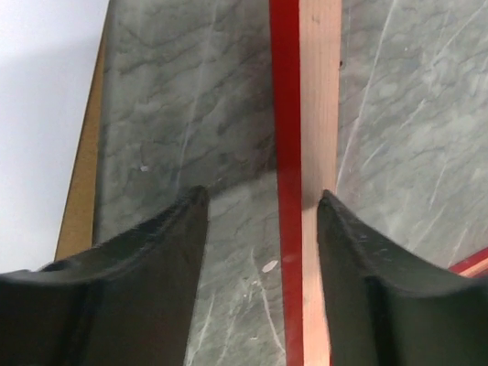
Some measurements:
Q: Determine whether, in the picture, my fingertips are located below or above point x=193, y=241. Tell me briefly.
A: In the picture, the fingertips are above point x=193, y=241.
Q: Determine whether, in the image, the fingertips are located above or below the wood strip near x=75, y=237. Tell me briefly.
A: In the image, the fingertips are above the wood strip near x=75, y=237.
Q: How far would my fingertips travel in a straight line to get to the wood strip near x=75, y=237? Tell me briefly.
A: It measures 6.6 centimeters.
